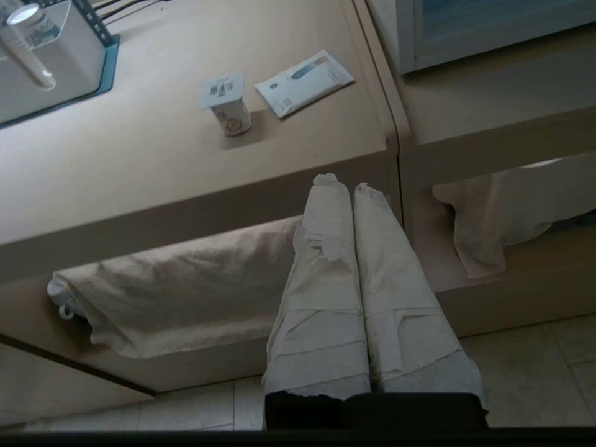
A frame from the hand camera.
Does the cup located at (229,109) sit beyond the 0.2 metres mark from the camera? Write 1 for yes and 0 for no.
1

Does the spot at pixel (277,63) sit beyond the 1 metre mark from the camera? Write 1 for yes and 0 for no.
0

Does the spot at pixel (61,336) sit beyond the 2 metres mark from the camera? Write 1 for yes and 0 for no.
0

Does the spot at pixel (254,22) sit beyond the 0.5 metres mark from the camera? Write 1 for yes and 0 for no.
1

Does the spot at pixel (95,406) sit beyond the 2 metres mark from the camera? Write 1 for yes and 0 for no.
0

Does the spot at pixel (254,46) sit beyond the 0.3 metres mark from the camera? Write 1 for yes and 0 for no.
1

